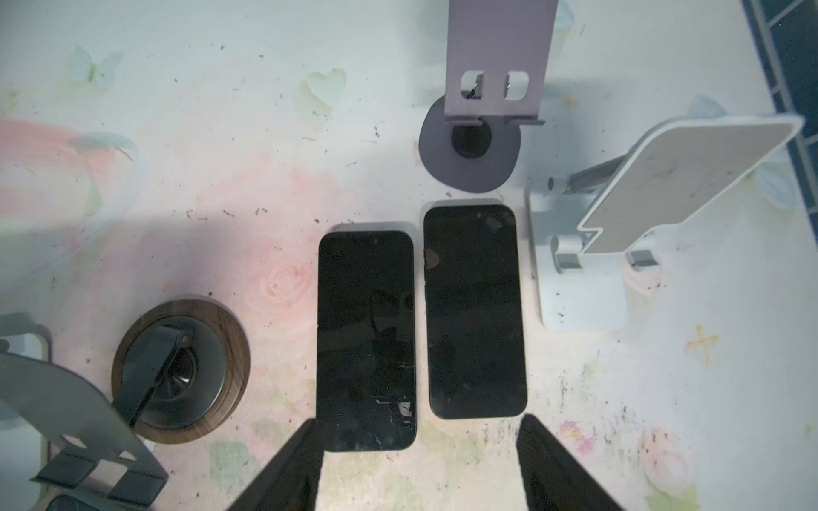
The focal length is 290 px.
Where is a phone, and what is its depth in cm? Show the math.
Pixel: (364, 380)
Endpoints: (317, 341), (414, 340)
Size in the image = √((414 − 317)² + (341 − 340)²) = 97 px
Real size ≈ 7.2 cm
Distance from the camera = focal length × real size ÷ size in the image = 290 × 7.2 ÷ 97 = 21.5 cm
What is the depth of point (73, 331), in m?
0.215
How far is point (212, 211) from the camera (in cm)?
23.0
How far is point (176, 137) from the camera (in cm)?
23.9
